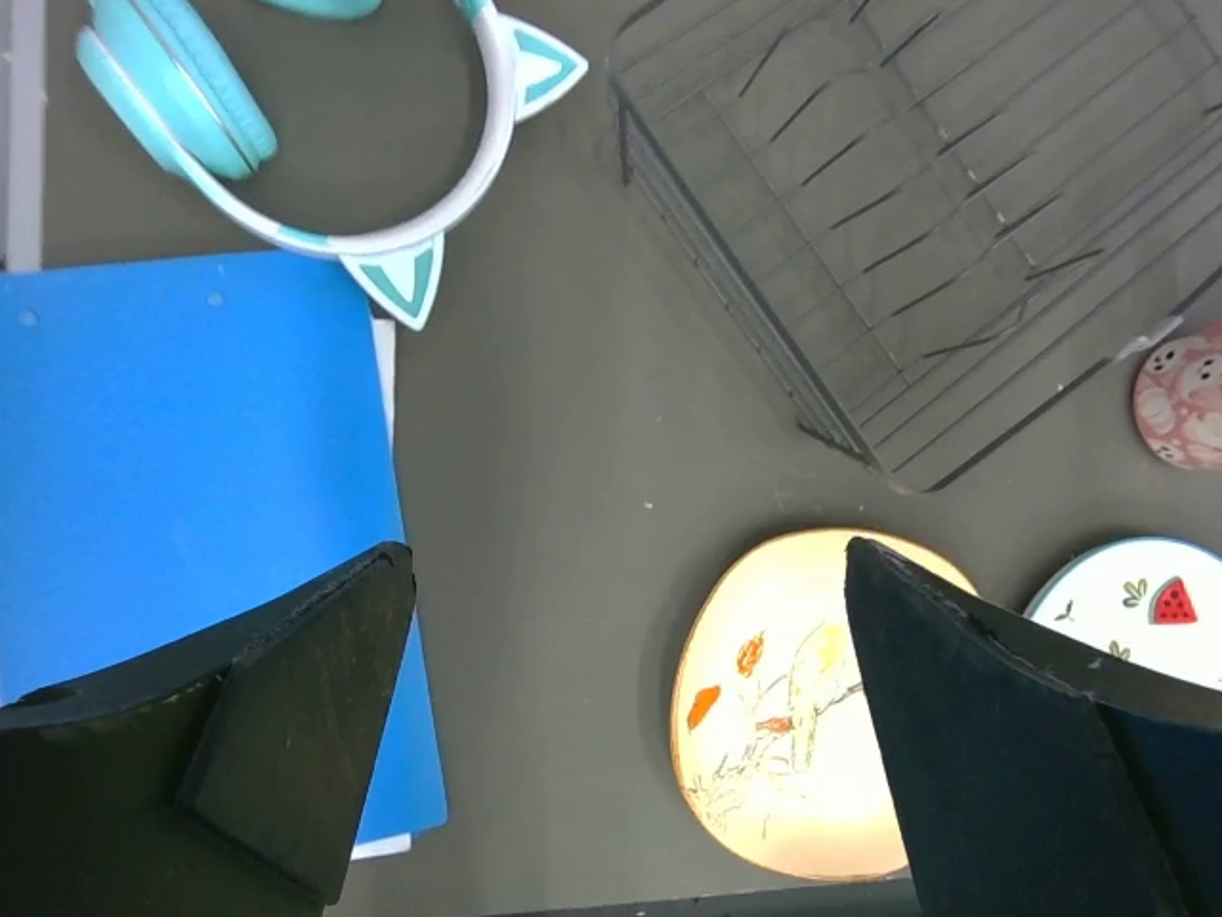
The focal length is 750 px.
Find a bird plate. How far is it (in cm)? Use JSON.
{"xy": [793, 709], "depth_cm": 43.0}
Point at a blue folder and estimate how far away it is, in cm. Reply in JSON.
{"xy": [193, 480], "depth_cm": 37.9}
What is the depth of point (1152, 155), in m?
0.482
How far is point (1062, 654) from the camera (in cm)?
8.5
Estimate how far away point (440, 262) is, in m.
0.385
